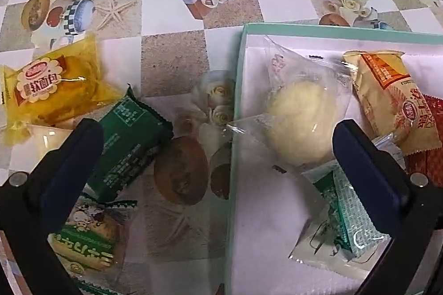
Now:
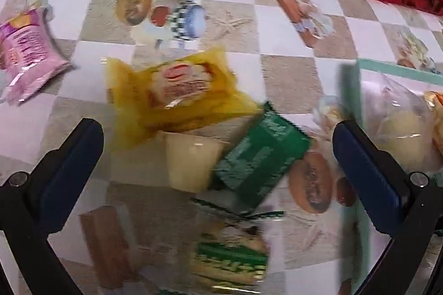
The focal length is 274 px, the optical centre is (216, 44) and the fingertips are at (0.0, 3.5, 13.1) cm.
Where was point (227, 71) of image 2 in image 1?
[86, 61]
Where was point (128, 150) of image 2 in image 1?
[22, 144]
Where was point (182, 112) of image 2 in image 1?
[46, 105]
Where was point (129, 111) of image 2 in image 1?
[11, 110]
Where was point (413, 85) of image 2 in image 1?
[332, 46]
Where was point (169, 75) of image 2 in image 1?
[29, 74]
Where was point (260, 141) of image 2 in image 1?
[111, 128]
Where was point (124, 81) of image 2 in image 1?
[5, 84]
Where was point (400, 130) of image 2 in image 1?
[292, 105]
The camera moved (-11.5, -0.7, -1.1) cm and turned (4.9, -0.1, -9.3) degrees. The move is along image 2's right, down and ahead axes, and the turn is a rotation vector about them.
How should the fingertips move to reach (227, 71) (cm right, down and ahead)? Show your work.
Same point in image 1: (86, 61)
Lens distortion: too large to triangulate
Depth ≈ 21.1 cm
Right of the camera = (x − centre x) × depth / focal length = (227 − 216) × 21.1 / 274 = 0.8 cm
Down from the camera = (y − centre y) × depth / focal length = (71 − 44) × 21.1 / 274 = 2.1 cm
Offset = (right, down, depth) − fingertips = (0.8, 2.1, 21.1) − (0.0, 3.5, 13.1) = (0.8, -1.4, 8.0) cm
Is that point where the fingertips would close? no
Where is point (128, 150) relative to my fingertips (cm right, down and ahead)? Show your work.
Same point in image 1: (22, 144)
Lens distortion: too large to triangulate
Depth ≈ 18.6 cm
Right of the camera ≈ -6.6 cm
Down from the camera ≈ 7.9 cm
Offset = (right, down, depth) − fingertips = (-6.6, 7.9, 18.6) − (0.0, 3.5, 13.1) = (-6.6, 4.4, 5.5) cm
Is that point where the fingertips would close? no
